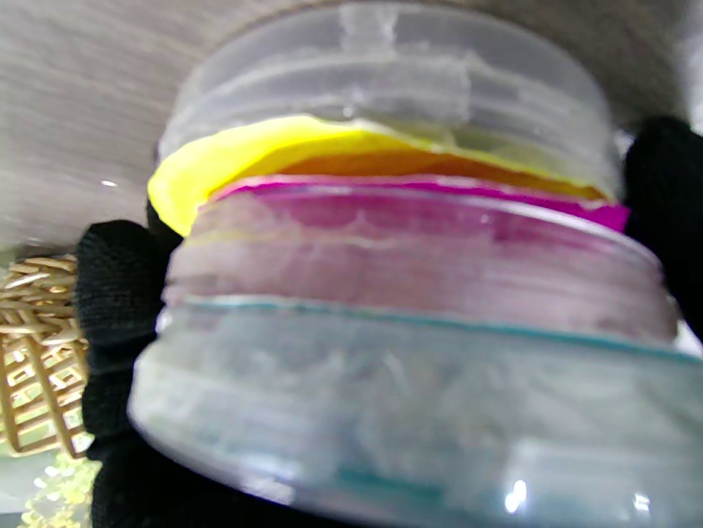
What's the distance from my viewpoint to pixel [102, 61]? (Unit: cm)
6.3
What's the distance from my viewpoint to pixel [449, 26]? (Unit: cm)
4.8
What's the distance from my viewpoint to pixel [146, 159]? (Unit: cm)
9.1
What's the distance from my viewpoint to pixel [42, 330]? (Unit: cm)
14.5
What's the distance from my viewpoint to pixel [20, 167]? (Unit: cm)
9.9
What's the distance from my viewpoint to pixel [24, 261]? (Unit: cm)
18.3
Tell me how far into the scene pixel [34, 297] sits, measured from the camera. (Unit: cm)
16.1
